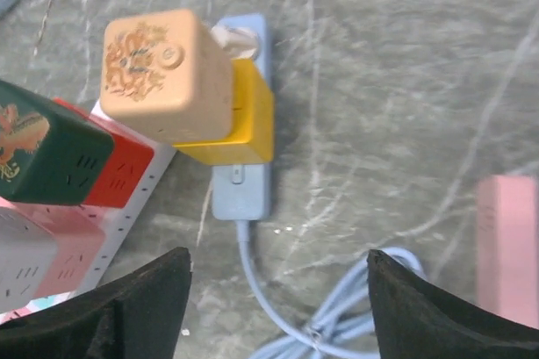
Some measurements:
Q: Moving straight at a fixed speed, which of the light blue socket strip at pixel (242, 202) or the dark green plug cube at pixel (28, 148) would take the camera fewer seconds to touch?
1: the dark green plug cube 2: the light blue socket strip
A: 1
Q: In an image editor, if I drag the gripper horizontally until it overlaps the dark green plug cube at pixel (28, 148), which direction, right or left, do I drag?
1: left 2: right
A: 1
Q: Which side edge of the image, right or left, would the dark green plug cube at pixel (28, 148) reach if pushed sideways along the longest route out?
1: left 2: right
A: 2
